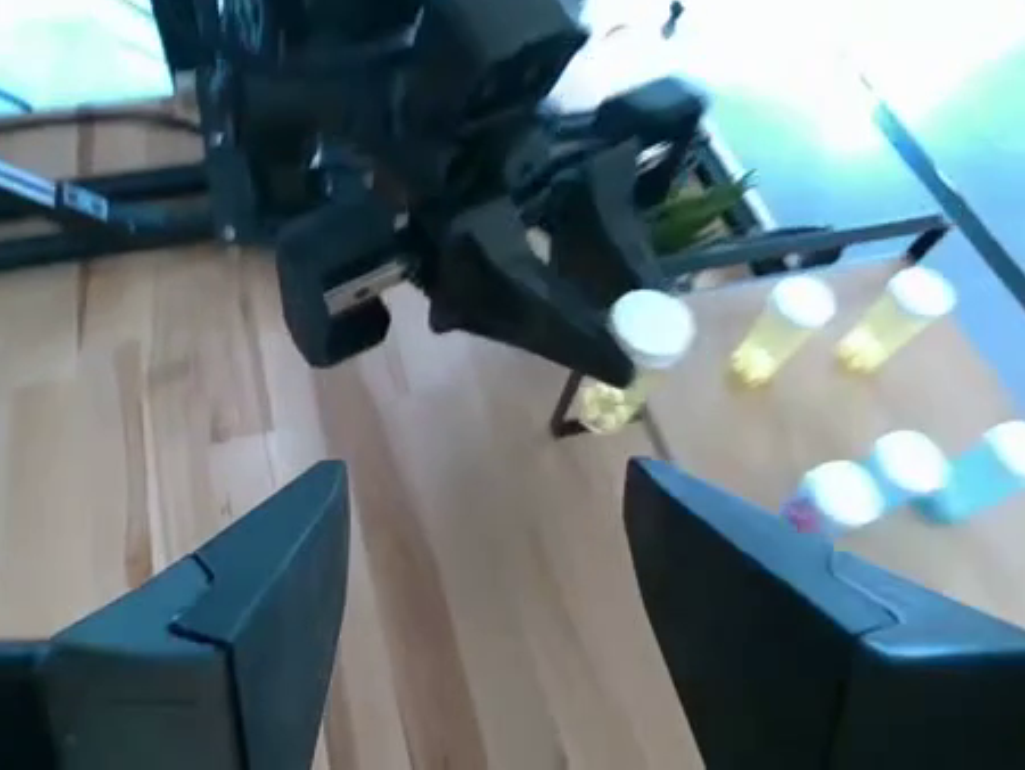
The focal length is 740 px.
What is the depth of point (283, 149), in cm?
54.4
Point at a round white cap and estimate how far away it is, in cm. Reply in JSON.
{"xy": [919, 288], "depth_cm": 34.5}
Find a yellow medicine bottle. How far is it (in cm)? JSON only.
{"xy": [650, 317], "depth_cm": 26.3}
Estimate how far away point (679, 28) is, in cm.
219.1
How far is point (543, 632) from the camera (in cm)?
45.6
